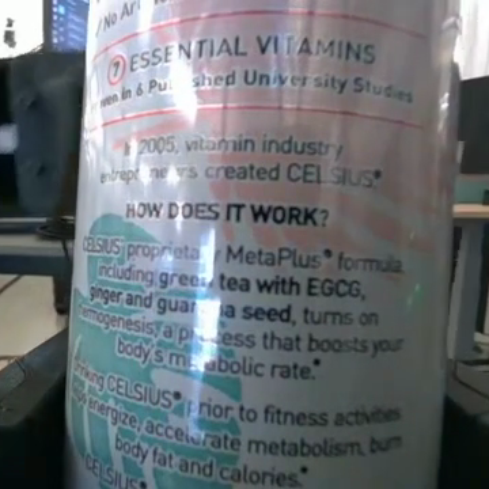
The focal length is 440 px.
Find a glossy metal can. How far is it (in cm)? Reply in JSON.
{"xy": [265, 258], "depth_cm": 4.7}
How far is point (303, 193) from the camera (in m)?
0.046
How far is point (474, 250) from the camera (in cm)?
208.3
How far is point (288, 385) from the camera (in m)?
0.046
